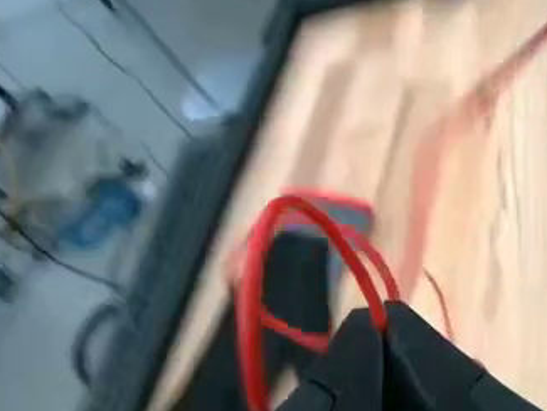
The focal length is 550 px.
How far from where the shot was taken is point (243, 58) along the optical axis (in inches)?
82.95

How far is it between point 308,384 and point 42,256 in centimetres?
215.8

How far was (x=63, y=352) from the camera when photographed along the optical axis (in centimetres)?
169.3

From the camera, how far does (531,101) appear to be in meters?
0.371

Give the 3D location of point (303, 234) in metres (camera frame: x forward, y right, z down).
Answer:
(0.394, 0.023, 0.022)

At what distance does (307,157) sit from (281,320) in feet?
0.522

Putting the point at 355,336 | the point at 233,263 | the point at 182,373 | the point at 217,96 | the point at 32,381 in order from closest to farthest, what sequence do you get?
the point at 355,336 → the point at 182,373 → the point at 233,263 → the point at 32,381 → the point at 217,96

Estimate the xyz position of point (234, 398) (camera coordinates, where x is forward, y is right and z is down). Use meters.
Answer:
(0.345, -0.024, 0.123)

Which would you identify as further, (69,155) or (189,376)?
(69,155)

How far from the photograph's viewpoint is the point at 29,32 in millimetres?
3560

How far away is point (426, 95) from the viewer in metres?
0.430

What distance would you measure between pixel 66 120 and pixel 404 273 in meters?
2.516

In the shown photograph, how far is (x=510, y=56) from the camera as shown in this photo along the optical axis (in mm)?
405

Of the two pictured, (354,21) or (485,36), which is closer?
(485,36)

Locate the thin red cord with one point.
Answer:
(374, 302)

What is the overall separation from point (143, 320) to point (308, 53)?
302 mm

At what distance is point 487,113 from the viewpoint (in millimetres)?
386

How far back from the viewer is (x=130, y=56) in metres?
2.636
